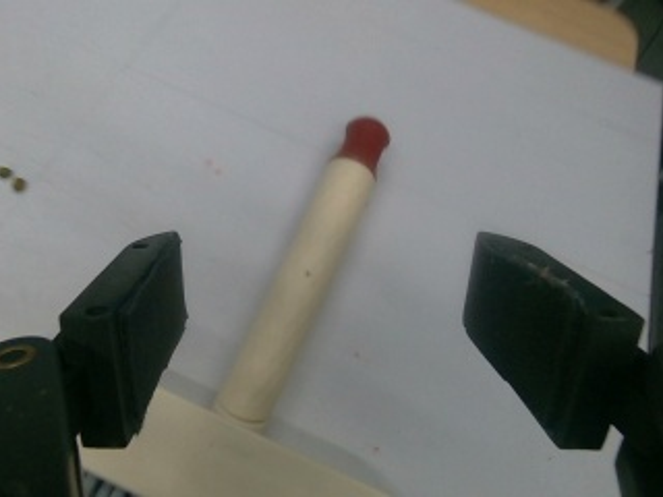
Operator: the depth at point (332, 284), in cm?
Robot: 19.6 centimeters
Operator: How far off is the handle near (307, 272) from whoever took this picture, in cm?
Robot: 18.7 centimeters
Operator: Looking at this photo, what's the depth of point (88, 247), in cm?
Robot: 17.5 centimeters
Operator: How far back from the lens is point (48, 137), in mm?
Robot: 189 millimeters
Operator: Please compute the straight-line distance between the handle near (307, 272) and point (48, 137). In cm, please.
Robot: 13.0 centimeters
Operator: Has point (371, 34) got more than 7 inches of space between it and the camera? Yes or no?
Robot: yes
